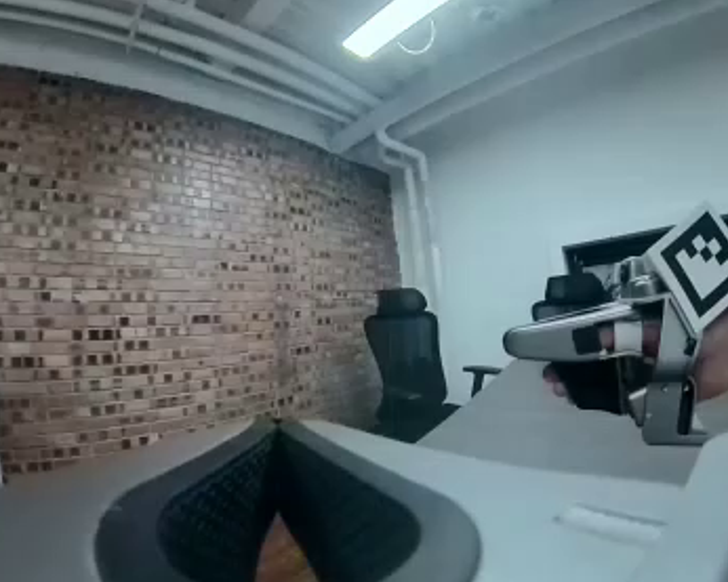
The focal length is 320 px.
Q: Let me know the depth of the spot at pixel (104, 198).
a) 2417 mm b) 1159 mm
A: b
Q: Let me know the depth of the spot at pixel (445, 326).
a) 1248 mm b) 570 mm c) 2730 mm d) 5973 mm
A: c
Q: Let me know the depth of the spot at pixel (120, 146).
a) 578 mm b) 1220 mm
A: b
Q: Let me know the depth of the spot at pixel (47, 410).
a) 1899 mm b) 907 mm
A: b
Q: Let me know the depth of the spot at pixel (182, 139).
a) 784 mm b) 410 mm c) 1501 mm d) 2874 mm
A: c
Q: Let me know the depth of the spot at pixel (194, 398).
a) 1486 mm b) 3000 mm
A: a
